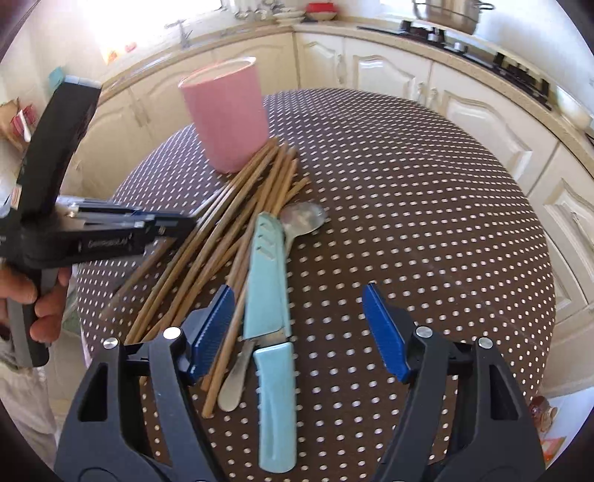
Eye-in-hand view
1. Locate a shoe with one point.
no shoe in view
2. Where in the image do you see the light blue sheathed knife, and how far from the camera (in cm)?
(270, 315), 13.6 cm
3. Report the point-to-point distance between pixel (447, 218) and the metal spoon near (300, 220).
around 14.2 cm
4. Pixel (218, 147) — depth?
around 23.6 cm
